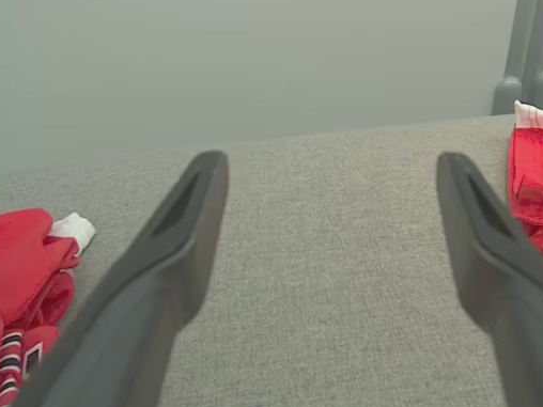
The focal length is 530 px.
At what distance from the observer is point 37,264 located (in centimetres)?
25.9

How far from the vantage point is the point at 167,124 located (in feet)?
2.385

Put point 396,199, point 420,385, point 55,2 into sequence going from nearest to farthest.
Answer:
point 420,385 < point 396,199 < point 55,2

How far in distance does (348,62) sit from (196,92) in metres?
0.210

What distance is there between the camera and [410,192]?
33.6cm

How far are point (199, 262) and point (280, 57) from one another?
618mm

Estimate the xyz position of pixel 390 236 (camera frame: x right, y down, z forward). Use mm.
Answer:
(70, 19, 307)

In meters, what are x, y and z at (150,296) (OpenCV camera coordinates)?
(-0.017, 0.013, 0.077)

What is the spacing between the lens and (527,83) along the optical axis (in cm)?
71.5

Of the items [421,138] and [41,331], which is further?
[421,138]

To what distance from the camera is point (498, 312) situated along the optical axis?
74 millimetres

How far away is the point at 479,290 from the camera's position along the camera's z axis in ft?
0.258

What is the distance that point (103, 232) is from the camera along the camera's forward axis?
1.117 ft

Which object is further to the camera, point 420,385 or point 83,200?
point 83,200

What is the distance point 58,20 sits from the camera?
0.625 metres

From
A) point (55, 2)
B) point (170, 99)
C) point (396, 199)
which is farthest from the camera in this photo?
point (170, 99)

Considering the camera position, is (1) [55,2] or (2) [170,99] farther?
(2) [170,99]

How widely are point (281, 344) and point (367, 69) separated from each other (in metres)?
0.512

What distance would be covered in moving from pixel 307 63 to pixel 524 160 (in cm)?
40.1

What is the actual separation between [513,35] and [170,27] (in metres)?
0.458

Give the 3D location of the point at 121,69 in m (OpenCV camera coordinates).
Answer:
(-0.193, -0.173, 0.671)

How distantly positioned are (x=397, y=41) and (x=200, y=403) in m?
0.555

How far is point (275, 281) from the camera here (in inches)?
11.40
